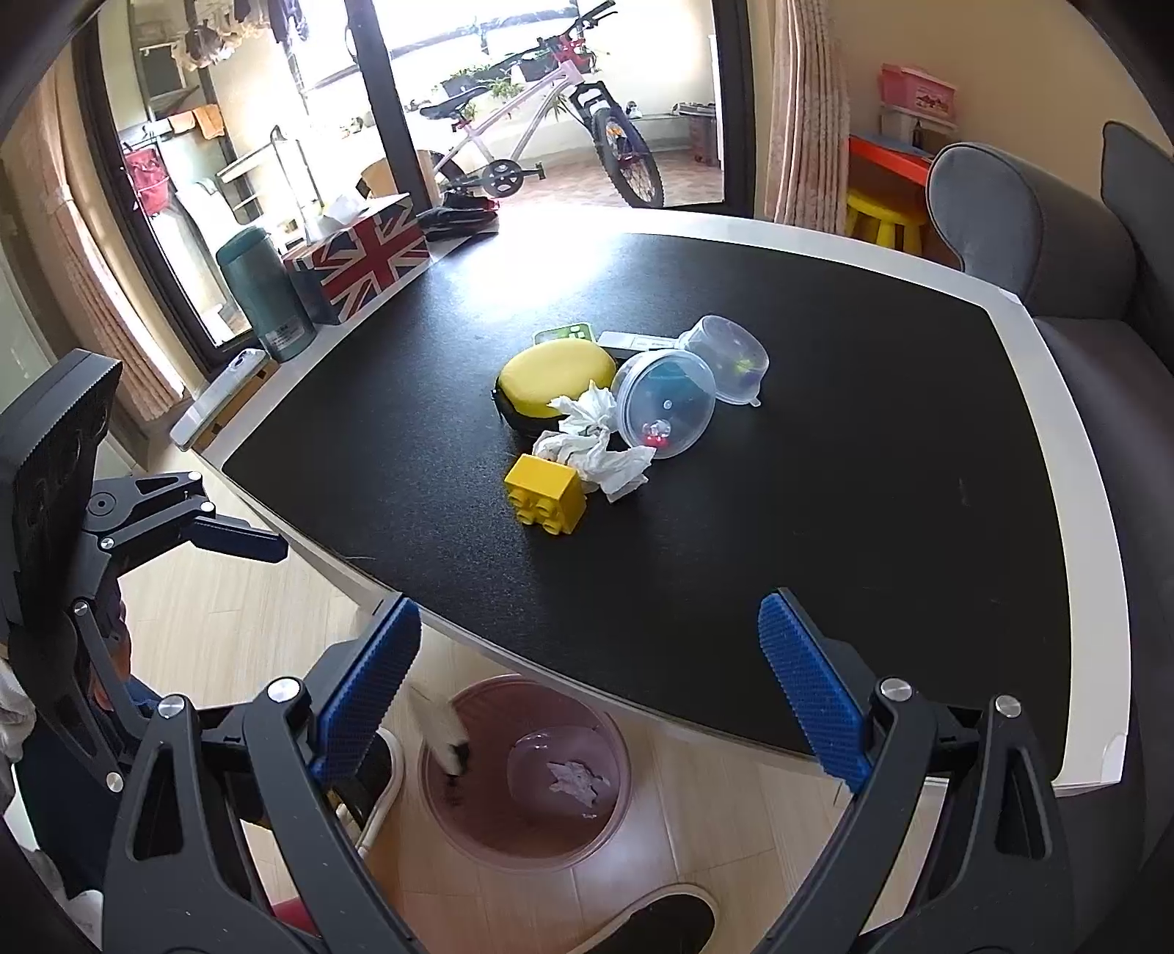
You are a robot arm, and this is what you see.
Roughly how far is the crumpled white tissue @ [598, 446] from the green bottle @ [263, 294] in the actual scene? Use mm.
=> 419 mm
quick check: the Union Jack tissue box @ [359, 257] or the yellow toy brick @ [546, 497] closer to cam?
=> the yellow toy brick
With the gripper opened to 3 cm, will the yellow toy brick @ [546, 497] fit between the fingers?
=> no
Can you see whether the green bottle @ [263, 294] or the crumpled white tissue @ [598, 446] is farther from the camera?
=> the green bottle
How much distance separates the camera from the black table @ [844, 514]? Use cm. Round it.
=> 21 cm
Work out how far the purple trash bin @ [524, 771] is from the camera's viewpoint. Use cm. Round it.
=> 51 cm
